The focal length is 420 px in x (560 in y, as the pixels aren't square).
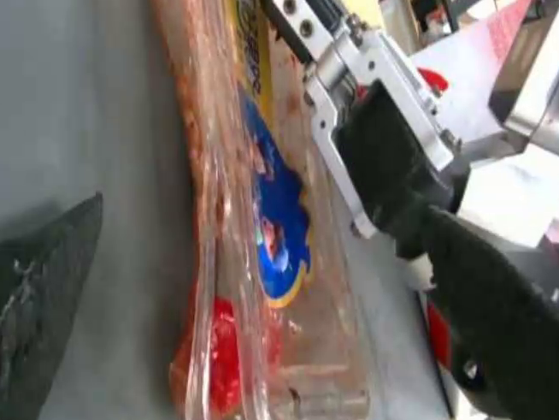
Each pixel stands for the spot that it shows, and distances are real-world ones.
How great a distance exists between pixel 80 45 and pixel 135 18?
36 mm

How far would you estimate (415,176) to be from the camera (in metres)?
0.156

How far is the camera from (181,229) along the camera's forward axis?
6.39 inches

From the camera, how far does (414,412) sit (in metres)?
0.322

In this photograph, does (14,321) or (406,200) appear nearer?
(14,321)

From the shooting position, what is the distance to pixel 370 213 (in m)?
0.166

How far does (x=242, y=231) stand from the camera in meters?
0.137

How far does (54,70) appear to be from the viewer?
13.0cm

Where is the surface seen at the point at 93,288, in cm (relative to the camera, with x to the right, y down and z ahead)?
(-5.7, 1.8, 12.1)

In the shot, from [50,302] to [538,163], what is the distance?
16.5 cm

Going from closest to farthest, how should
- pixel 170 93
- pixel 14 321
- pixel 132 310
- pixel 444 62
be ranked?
1. pixel 14 321
2. pixel 132 310
3. pixel 170 93
4. pixel 444 62

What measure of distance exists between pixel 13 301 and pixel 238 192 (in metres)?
0.075

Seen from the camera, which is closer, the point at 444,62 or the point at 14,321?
the point at 14,321

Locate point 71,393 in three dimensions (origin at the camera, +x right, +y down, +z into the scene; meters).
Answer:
(-0.057, 0.038, 0.107)

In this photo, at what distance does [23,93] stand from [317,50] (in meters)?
0.120

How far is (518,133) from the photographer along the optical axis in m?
0.163

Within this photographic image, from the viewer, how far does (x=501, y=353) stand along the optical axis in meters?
0.100

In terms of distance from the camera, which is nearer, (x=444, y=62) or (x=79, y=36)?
(x=79, y=36)

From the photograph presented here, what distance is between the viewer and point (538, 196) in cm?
16.4

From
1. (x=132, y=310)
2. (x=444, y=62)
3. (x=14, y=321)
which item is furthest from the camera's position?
(x=444, y=62)

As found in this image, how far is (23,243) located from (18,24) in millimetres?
61

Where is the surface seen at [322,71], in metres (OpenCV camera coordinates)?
(0.018, -0.045, 0.185)

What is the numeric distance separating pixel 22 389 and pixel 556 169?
178 millimetres
